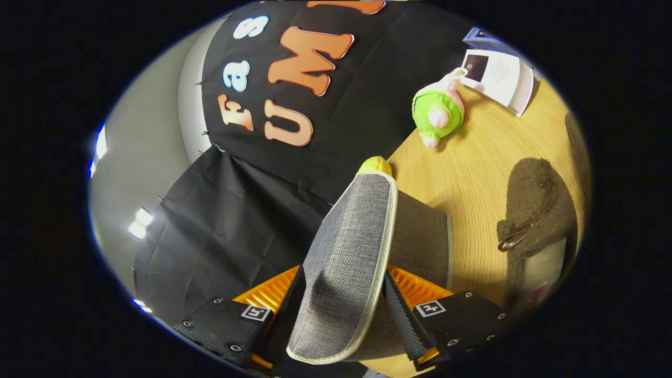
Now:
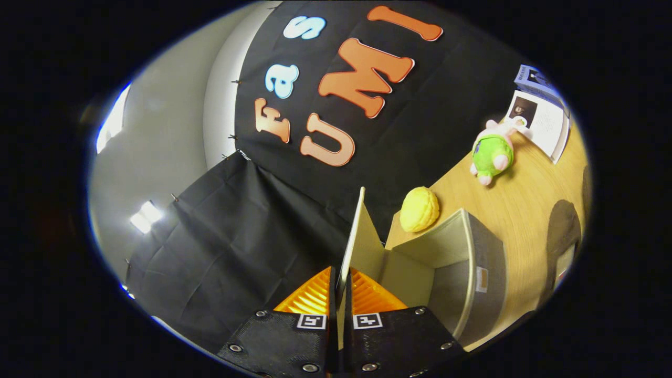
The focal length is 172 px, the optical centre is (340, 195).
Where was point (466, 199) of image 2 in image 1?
[417, 166]
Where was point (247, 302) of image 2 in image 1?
[233, 287]
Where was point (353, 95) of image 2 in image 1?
[299, 77]
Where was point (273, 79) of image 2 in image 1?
[229, 75]
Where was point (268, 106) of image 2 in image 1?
[229, 101]
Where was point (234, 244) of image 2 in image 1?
[217, 234]
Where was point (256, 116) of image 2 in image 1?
[222, 111]
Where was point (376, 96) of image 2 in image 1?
[321, 75]
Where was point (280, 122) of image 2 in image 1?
[242, 113]
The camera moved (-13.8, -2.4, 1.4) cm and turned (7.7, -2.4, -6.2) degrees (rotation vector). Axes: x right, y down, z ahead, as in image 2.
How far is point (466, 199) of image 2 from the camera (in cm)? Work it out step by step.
In image 1: (417, 166)
Lens distortion: too large to triangulate
Estimated depth: about 41.3 cm
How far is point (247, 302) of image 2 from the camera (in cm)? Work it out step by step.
In image 1: (233, 287)
Lens distortion: too large to triangulate
Estimated depth: about 60.3 cm
